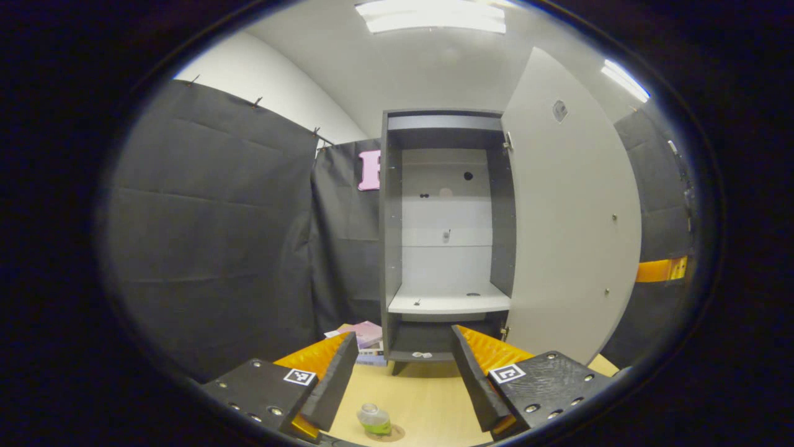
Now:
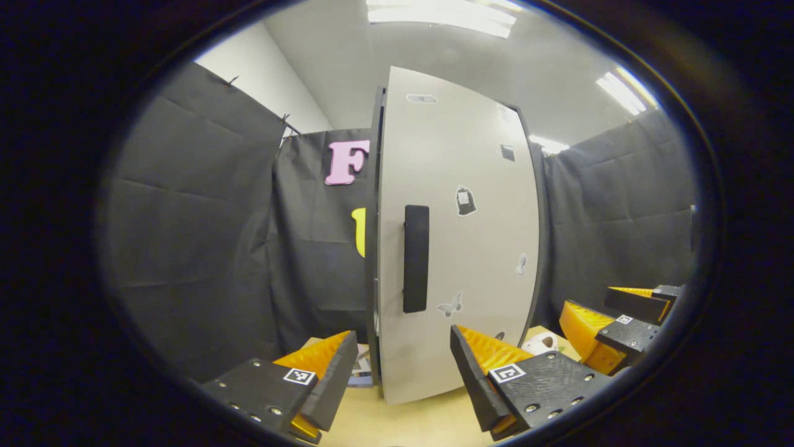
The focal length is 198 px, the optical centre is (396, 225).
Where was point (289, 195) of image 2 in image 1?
[328, 201]
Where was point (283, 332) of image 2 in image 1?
[320, 319]
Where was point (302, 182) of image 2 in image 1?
[338, 189]
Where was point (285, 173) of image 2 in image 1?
[322, 181]
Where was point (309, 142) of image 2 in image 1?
[341, 152]
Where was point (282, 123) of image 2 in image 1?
[314, 136]
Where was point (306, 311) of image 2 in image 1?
[341, 301]
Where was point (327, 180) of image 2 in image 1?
[360, 186]
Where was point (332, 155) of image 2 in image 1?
[363, 164]
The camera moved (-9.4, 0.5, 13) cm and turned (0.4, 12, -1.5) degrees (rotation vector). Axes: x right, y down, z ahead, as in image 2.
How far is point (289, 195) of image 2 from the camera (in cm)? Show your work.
Same point in image 1: (328, 201)
Lens distortion: too large to triangulate
Depth ≈ 103.5 cm
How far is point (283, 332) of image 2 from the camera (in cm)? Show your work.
Same point in image 1: (320, 319)
Lens distortion: too large to triangulate
Depth ≈ 85.7 cm
